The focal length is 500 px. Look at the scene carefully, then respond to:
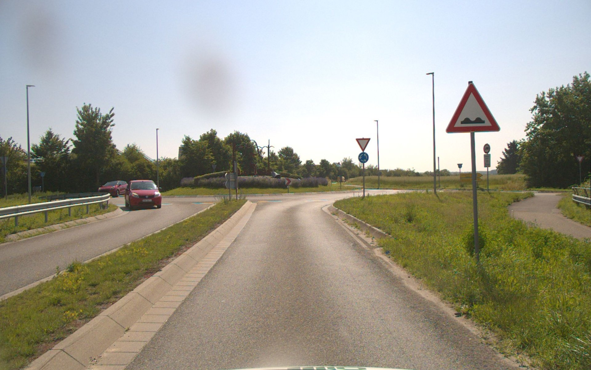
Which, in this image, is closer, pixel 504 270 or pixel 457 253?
pixel 504 270

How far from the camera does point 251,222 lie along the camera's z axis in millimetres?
16455

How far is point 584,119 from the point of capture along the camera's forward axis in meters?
60.7

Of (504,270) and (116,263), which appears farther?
(116,263)

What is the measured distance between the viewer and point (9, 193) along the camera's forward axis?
200 ft

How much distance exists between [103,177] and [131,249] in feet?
204

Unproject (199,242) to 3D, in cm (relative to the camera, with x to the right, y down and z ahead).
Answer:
(-192, 108, 938)

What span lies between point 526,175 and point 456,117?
5881cm

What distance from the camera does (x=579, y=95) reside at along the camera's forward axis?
5983 cm

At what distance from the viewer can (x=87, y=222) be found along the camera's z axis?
63.3ft

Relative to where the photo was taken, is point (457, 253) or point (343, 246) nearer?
point (457, 253)

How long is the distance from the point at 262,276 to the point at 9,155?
64343 mm

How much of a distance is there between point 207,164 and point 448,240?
221 feet

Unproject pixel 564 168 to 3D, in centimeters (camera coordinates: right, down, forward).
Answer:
(3227, -162, 6057)

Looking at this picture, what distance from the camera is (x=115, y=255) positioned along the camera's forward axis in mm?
7309

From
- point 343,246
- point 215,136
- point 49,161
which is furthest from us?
point 215,136

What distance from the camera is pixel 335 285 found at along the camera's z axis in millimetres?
6123

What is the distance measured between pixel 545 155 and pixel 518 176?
9.47 m

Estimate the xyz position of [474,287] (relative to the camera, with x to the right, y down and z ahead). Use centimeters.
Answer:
(195, 113, 557)

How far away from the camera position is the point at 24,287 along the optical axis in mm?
5209

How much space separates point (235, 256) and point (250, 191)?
33.2m

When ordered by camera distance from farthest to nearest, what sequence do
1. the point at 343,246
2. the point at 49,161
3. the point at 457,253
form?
the point at 49,161, the point at 343,246, the point at 457,253

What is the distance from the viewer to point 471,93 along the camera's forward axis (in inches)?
305
